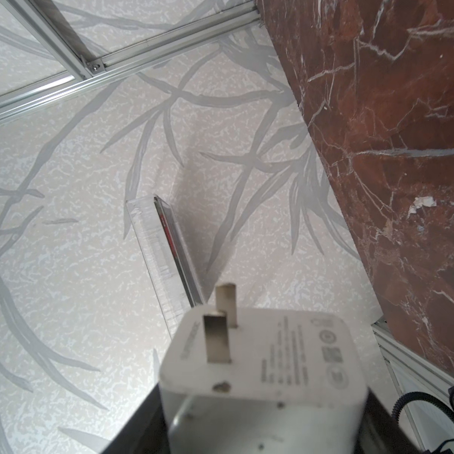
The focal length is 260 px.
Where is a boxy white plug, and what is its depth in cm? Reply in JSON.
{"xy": [264, 371], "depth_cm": 6.8}
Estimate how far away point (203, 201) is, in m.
0.584
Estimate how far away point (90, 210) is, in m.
0.568
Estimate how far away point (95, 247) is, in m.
0.565
